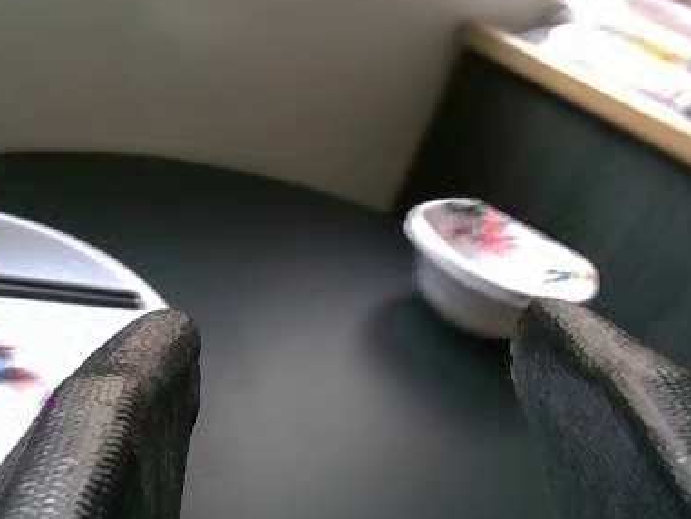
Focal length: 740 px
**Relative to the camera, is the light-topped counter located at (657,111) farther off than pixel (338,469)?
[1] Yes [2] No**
1

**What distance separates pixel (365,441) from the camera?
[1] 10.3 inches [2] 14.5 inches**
2

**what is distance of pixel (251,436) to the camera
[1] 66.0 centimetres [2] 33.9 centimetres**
2

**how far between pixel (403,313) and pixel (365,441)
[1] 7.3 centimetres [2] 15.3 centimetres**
2

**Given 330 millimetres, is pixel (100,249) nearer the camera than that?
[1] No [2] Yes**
1

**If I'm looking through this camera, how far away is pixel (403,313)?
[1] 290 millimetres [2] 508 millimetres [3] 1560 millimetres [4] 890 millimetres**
2

